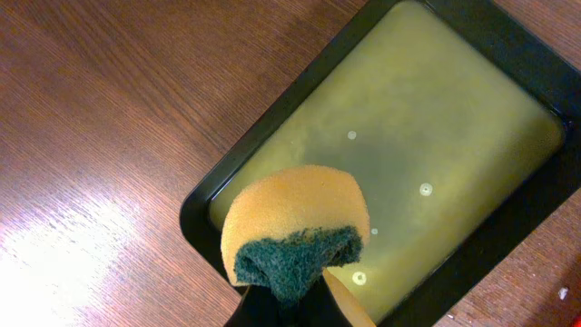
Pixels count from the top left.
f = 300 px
Of the yellow sponge near 295,227 and point 221,61, which lies nearer to the camera?

the yellow sponge near 295,227

Estimate the distance from the camera to point 310,302.

0.065 meters

what depth is point 151,312 at

0.267 meters

Distance of point 256,157 from the lens?

0.255 meters

Need depth of point 120,24 from the camera.

0.277 meters

